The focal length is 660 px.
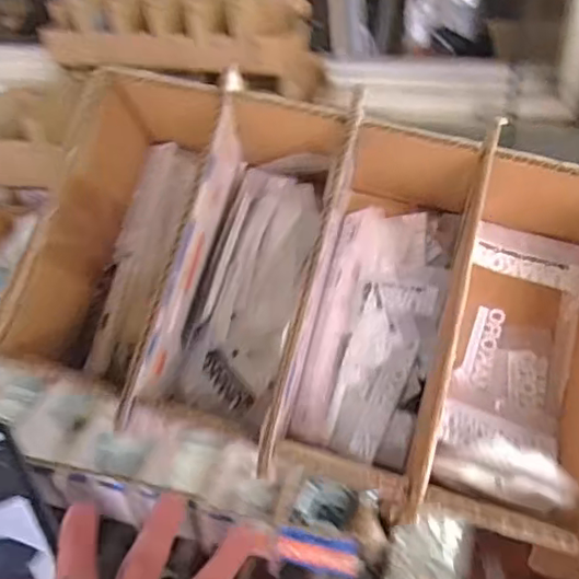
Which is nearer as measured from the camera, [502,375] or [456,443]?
[456,443]

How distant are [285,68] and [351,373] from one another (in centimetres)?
54.7

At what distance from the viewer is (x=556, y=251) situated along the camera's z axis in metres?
0.354

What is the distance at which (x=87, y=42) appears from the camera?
0.870 m

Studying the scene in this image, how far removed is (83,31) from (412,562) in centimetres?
75.2

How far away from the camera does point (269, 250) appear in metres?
0.341

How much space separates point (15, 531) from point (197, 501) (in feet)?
0.454

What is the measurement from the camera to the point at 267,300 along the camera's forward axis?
33.9cm

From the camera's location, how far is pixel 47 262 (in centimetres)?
32.1

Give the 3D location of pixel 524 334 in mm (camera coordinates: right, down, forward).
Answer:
(124, 24, 346)

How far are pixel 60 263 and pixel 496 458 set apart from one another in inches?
8.82

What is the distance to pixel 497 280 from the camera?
0.350 meters

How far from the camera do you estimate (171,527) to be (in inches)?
14.02

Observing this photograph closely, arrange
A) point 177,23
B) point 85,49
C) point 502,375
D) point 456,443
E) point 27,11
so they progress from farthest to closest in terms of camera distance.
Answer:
1. point 27,11
2. point 85,49
3. point 177,23
4. point 502,375
5. point 456,443

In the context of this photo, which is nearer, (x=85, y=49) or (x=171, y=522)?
(x=171, y=522)

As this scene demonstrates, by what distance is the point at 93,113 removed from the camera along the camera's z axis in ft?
1.064

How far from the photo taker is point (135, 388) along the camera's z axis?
0.942 ft

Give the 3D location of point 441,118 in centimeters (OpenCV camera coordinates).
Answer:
(19.3, -21.7, 84.0)

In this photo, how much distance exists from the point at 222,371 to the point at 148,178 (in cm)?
12.5

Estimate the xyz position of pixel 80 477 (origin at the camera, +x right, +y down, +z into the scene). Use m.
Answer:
(-0.168, 0.152, 0.534)

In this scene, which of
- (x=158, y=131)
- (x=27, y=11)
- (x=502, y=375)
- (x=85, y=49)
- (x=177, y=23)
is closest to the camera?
(x=502, y=375)

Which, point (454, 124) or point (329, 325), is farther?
point (454, 124)

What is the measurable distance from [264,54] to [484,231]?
0.500 meters
